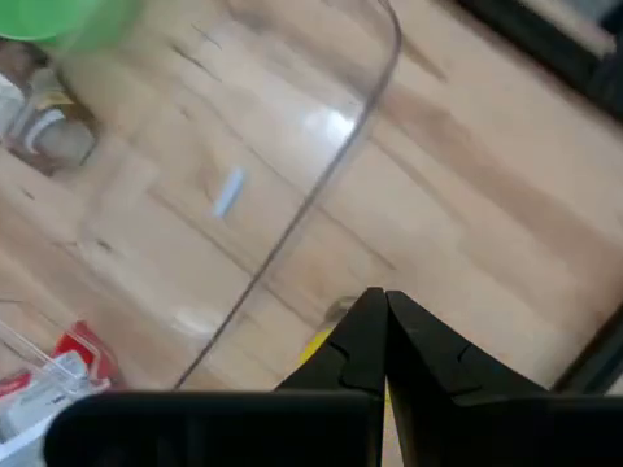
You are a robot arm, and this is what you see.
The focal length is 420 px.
- I need to know: is the spot at pixel (114, 81) nearer the camera than the spot at pixel (600, 29) is?
- no
- In the actual world, the spot at pixel (600, 29) is how far from the spot at pixel (278, 302)?
- 0.296 m
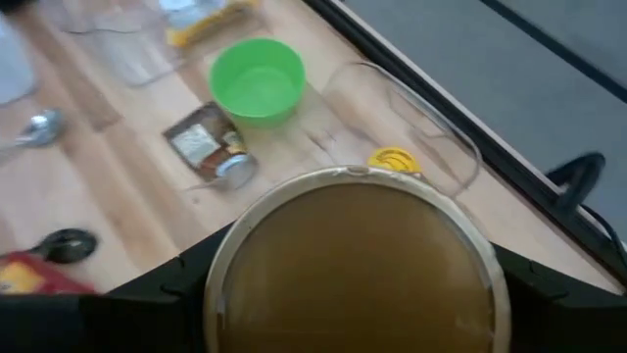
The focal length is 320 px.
- I need to know: is the spot at pixel (55, 252) nearer the camera than the spot at pixel (395, 76) is?
- yes
- In the actual world, the spot at pixel (466, 153) is how far from the spot at pixel (55, 252)?
- 0.500 m
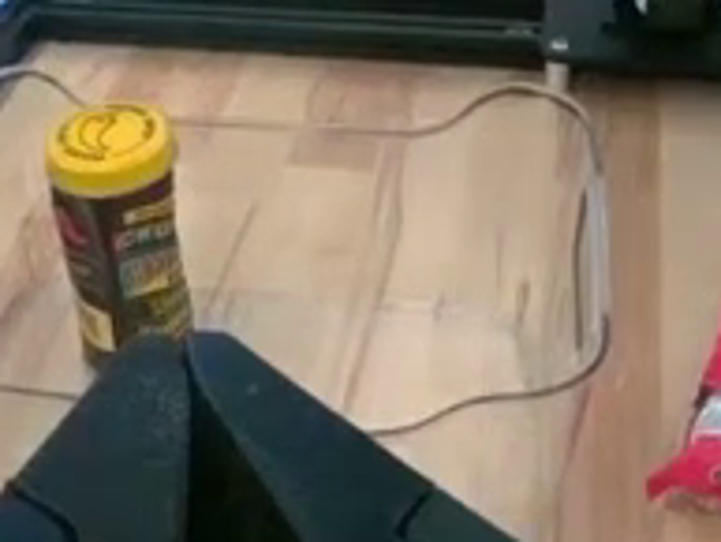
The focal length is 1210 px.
- I need to know: is the spot at pixel (603, 431) nearer the camera than the spot at pixel (674, 162) is?
- yes
- In the actual world, the spot at pixel (480, 158) is how far from the spot at pixel (584, 263)?
- 0.090 m
